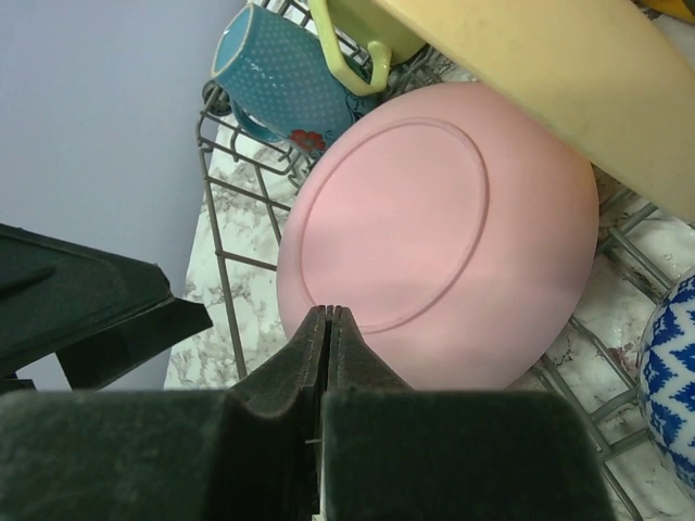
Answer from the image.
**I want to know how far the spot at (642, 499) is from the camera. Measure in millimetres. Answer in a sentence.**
Along the camera's viewing axis, the spot at (642, 499) is 166 mm out.

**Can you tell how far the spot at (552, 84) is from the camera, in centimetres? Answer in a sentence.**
The distance between the lens and the spot at (552, 84) is 7.5 cm.

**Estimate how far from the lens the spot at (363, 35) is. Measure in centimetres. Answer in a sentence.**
In camera coordinates, the spot at (363, 35) has a depth of 29.2 cm.

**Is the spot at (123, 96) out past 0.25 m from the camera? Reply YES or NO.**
YES

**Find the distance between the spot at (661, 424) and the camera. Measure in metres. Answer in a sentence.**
The camera is separated from the spot at (661, 424) by 0.130 m.

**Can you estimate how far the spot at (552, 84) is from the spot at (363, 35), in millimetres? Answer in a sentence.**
The segment joining the spot at (363, 35) and the spot at (552, 84) has a length of 252 mm.

